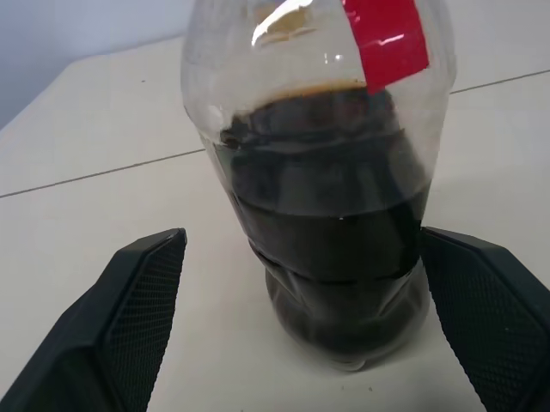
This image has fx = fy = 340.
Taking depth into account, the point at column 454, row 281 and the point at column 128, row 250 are 7.7 cm apart.
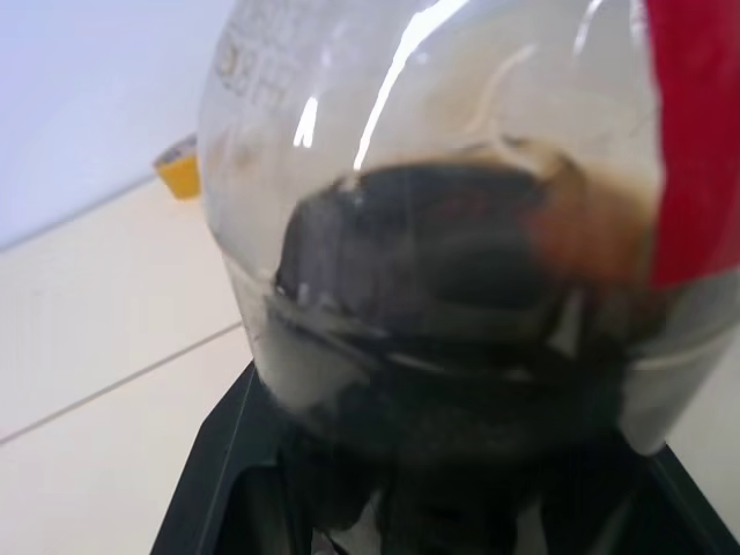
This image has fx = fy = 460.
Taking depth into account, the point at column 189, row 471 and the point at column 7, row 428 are 27.3 cm apart.
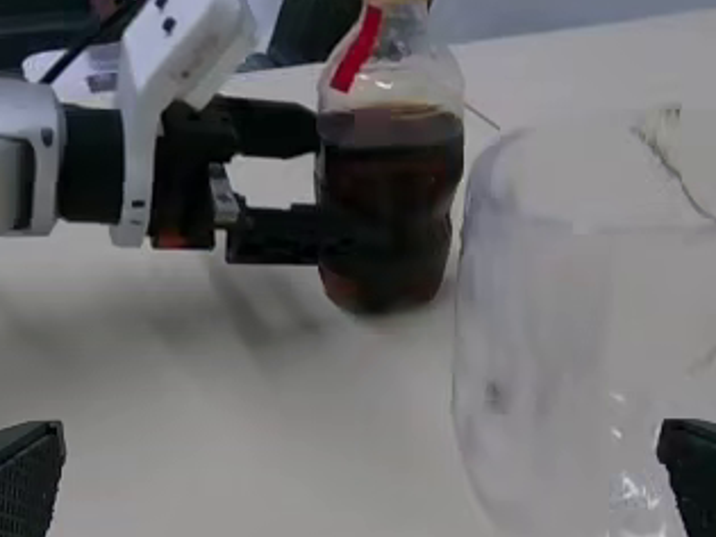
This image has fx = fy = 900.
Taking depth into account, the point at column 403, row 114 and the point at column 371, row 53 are 2.9 cm apart.
